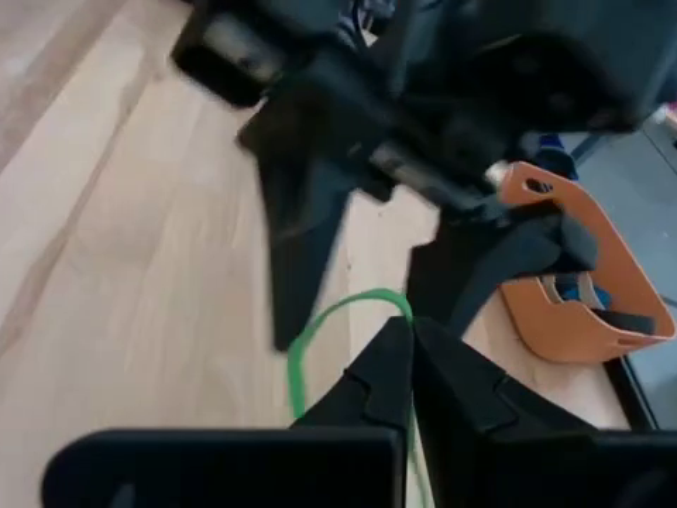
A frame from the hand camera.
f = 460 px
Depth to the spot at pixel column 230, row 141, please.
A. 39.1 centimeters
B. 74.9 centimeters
A

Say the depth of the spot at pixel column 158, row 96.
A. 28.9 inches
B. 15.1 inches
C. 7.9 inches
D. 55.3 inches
B

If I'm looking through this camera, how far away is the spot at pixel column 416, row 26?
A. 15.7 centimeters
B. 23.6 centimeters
A

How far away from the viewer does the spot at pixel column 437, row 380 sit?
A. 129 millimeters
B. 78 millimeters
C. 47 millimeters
B

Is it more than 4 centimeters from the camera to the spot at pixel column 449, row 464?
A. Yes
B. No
A

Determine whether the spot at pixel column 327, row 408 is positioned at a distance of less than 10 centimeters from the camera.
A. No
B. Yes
B

